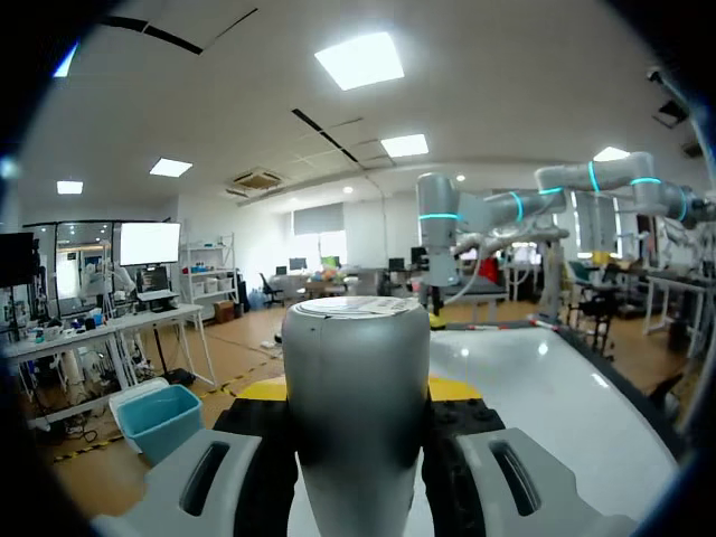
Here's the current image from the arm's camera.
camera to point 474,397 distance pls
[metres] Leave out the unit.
0.076
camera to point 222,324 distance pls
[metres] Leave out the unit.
3.615
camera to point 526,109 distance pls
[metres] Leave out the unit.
1.684
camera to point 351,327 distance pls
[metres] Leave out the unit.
0.067
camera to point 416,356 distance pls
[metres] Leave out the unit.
0.073
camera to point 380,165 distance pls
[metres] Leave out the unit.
3.798
